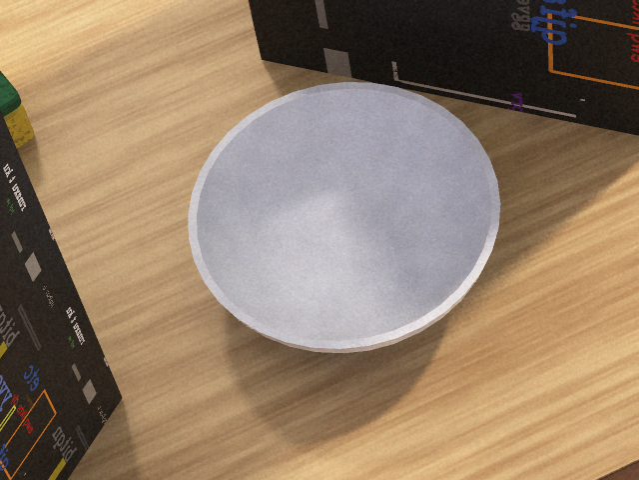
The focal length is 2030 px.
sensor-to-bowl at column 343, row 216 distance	720 mm
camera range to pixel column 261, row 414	688 mm
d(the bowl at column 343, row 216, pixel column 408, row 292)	39 mm
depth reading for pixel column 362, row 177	727 mm
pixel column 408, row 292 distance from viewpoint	701 mm
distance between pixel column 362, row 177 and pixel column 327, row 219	21 mm
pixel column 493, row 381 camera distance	685 mm
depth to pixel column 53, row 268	613 mm
